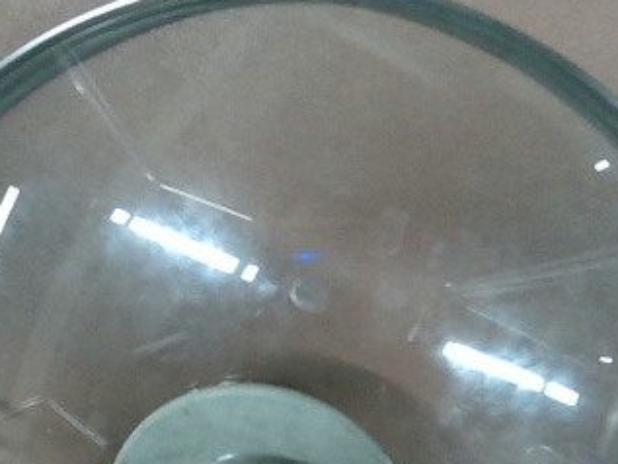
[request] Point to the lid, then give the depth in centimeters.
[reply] (310, 252), 18.9 cm
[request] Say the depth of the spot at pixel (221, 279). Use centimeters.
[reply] 19.1 cm
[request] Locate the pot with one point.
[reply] no pot visible
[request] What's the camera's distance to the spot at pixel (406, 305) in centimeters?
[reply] 19.0 cm
